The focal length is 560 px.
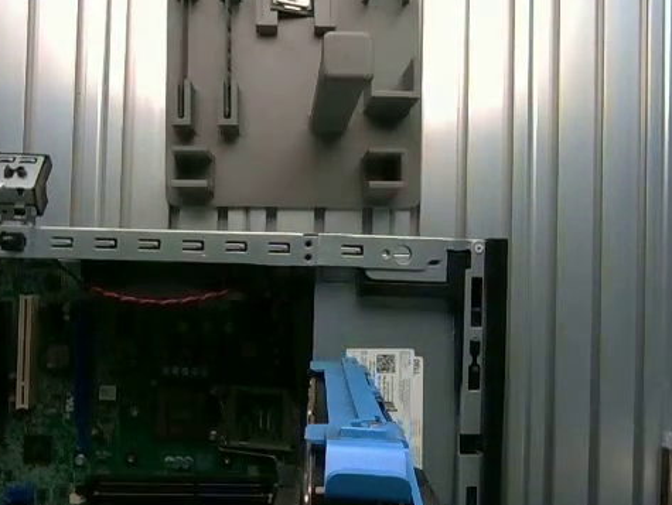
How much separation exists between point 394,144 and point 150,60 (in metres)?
0.21

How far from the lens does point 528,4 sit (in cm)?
49.4

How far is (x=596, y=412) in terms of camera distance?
0.48m

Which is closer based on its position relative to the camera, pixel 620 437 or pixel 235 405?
pixel 235 405

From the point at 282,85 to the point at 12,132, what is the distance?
8.80 inches

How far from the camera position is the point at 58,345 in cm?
41.8

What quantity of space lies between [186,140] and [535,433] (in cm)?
38.0

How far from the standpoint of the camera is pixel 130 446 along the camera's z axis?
0.42m

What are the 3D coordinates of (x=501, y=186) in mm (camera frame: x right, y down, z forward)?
(141, -56, 483)

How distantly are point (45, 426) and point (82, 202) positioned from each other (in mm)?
179

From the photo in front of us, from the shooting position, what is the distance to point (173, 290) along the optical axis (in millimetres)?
297

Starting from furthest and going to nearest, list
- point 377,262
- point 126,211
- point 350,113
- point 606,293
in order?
point 606,293 → point 126,211 → point 350,113 → point 377,262

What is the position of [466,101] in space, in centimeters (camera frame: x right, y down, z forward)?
(11.1, -12.9, 48.4)

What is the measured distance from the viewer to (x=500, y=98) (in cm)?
48.7

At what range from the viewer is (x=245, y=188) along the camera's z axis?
0.46 metres

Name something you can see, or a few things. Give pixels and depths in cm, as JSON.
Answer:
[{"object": "grey parts fixture", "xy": [292, 84], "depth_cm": 46.3}]

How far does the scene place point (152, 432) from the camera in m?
0.42
